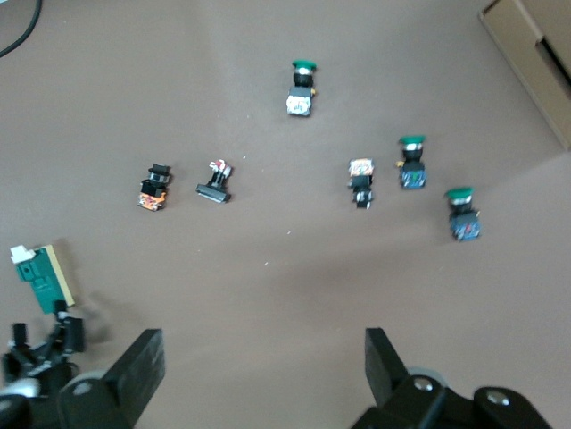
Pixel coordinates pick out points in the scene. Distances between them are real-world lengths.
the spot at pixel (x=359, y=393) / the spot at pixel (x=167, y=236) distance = 44.3 centimeters
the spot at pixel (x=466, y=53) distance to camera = 50.5 centimeters
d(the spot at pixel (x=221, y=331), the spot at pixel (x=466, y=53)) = 60.3 centimeters
